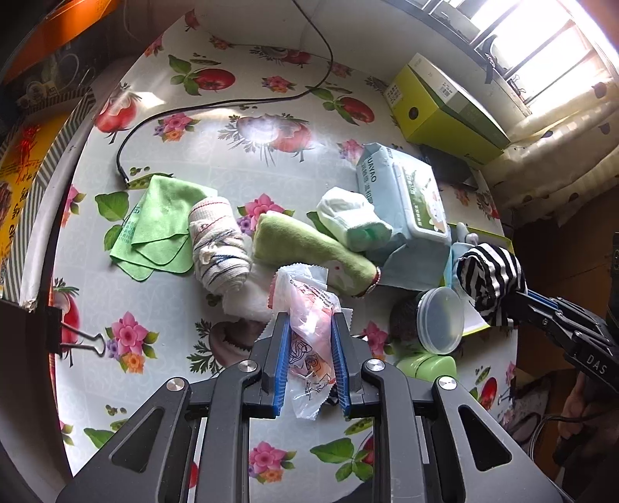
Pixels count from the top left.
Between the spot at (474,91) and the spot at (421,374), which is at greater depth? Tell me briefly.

The spot at (474,91) is further.

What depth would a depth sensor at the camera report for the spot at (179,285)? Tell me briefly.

About 196 mm.

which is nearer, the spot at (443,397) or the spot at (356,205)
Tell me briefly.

The closer one is the spot at (443,397).

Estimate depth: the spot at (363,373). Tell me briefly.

I'd say 77 mm.

